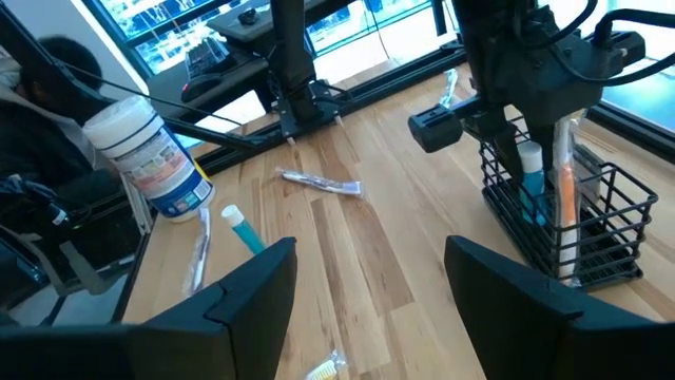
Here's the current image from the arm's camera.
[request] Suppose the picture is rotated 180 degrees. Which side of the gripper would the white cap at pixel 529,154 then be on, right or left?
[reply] left
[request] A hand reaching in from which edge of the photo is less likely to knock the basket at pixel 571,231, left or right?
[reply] left
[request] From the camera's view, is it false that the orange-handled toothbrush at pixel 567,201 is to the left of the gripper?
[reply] yes
